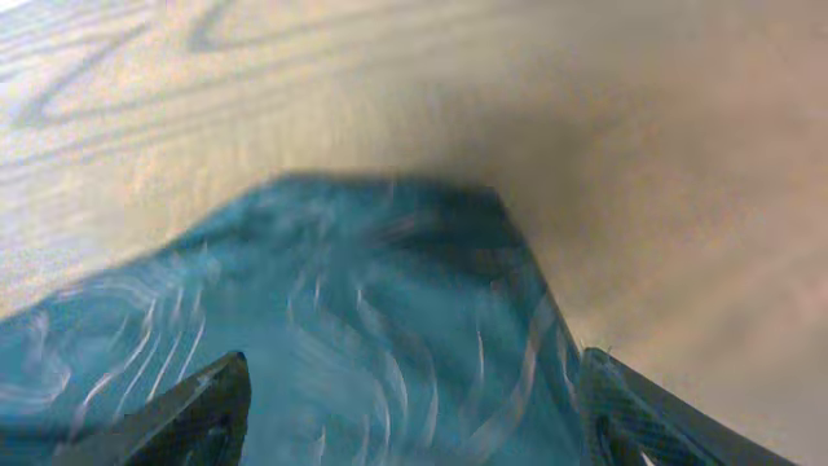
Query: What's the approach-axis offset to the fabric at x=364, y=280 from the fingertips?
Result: 0.11 metres
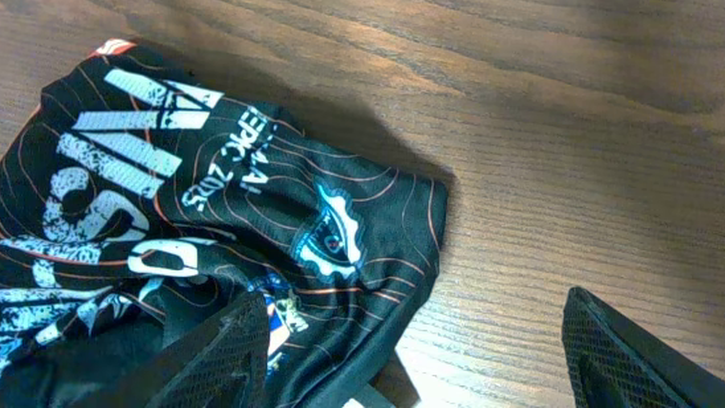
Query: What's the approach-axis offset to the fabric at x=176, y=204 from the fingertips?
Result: 0.11 metres
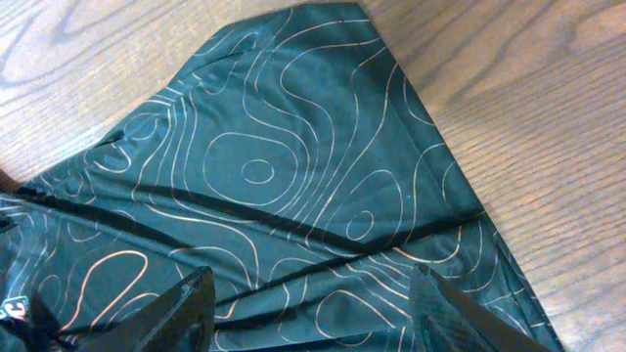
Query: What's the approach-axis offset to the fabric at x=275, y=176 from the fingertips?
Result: 0.16 metres
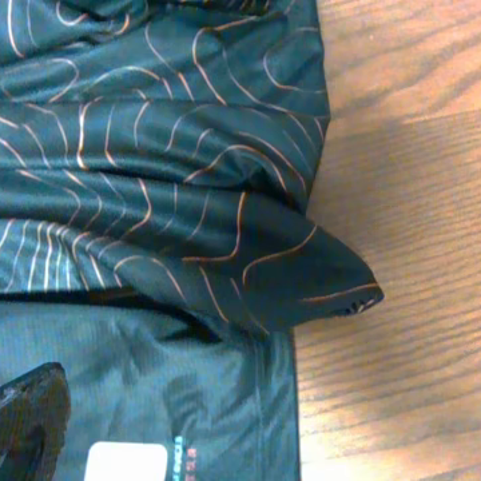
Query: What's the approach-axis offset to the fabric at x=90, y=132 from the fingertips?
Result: 0.16 metres
